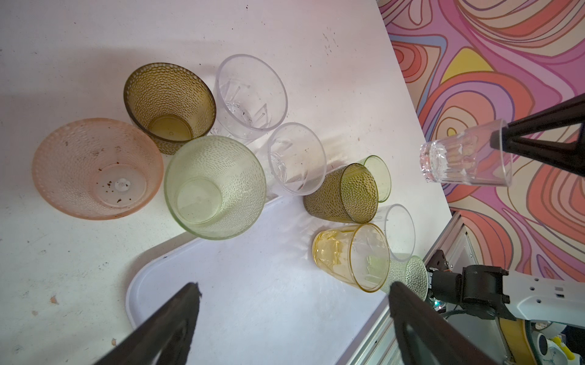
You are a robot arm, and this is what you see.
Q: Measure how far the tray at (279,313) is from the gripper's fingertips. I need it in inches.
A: Around 9.0 in
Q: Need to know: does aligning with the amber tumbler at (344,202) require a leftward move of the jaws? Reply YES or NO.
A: NO
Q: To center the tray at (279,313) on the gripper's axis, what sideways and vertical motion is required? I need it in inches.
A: Left: 0.7 in, down: 7.8 in
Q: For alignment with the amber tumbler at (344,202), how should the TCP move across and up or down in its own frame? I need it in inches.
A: Right: 2.7 in, down: 2.2 in
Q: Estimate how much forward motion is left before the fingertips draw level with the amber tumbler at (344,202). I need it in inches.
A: Around 6.4 in
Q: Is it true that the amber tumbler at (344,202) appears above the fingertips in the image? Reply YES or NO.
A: YES
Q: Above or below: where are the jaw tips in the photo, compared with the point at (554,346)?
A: Above
